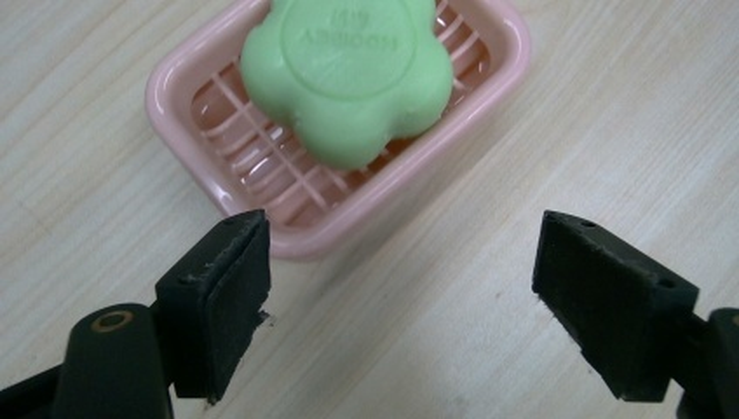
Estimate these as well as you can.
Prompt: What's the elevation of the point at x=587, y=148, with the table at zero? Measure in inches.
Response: 0.0 in

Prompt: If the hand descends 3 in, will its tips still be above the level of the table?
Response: no

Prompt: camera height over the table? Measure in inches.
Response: 6.1 in

